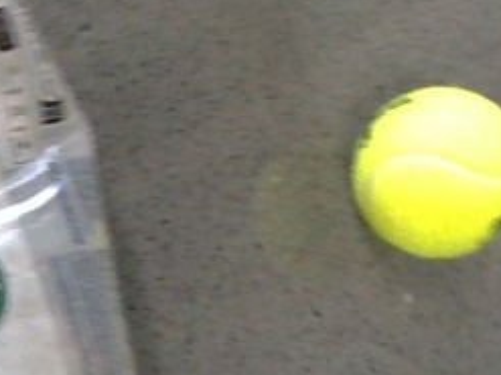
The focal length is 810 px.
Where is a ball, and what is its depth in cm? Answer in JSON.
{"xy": [441, 161], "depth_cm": 30.4}
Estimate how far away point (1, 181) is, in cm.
18.8
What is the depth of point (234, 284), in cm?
30.2
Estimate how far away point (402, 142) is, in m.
0.31
